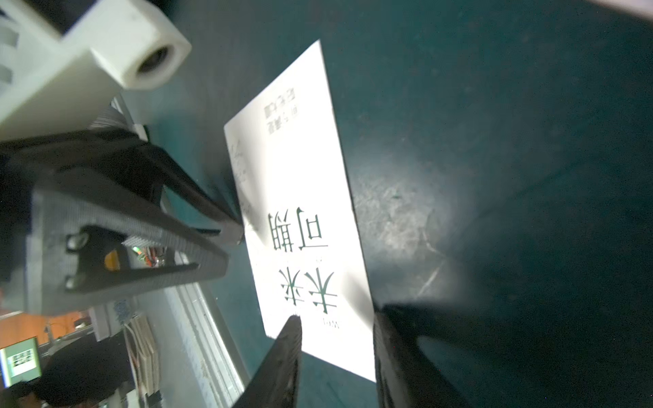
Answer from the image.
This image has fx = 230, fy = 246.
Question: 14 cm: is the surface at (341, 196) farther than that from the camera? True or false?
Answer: False.

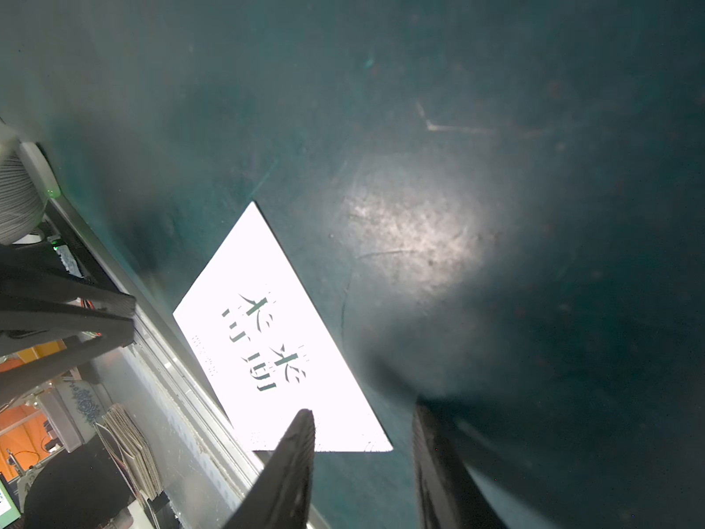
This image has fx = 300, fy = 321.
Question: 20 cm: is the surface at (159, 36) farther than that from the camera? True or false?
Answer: False.

